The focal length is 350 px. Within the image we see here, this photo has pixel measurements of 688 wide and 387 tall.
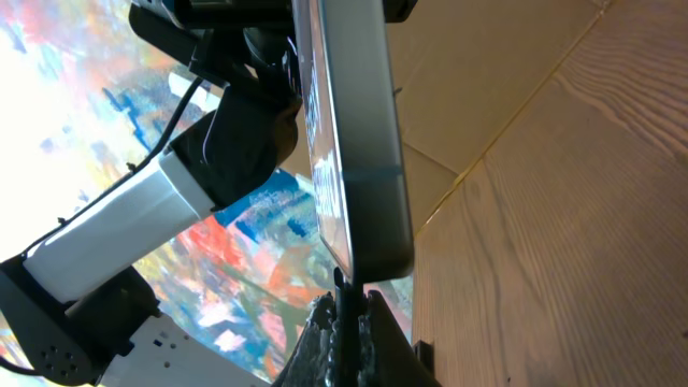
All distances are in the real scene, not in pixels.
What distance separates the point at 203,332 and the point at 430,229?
1.00 meters

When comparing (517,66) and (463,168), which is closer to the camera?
(517,66)

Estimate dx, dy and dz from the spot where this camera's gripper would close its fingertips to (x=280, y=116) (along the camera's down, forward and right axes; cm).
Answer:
(-8.4, 13.3, -3.9)

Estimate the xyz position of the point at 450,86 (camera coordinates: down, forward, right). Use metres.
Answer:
(-0.215, 0.712, 0.225)

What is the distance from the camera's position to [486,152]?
0.76m

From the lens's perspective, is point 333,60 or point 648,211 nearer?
point 333,60

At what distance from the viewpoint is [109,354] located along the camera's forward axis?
312 millimetres

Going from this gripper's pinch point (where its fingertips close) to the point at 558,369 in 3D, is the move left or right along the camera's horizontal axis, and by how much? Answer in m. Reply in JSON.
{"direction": "right", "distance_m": 0.202}

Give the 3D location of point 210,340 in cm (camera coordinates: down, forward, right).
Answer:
(57.8, 134.9, -50.8)

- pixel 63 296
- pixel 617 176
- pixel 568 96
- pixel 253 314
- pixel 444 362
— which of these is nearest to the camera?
pixel 63 296

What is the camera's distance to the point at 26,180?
111.0 cm

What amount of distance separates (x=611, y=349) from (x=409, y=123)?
56.6 cm

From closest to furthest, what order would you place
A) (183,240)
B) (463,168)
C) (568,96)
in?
(568,96)
(463,168)
(183,240)

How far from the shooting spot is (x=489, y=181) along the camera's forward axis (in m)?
0.67

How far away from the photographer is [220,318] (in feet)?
4.18

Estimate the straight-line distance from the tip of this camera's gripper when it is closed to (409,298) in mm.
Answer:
975

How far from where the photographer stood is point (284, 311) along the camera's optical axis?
3.863 ft

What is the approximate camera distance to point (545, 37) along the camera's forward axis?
24.86 inches

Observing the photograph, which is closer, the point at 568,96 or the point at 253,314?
the point at 568,96

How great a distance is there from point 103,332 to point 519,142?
664 millimetres

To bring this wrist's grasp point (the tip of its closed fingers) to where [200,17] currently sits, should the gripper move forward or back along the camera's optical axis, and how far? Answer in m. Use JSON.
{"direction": "forward", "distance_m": 0.040}

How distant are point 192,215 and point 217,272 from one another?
0.99 m

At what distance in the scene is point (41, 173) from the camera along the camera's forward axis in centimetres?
109.0

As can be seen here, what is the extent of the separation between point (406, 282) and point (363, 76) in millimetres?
1000

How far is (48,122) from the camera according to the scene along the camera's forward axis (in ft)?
3.27

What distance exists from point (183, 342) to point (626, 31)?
716mm

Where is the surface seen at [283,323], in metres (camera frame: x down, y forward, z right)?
(0.456, 1.210, -0.199)
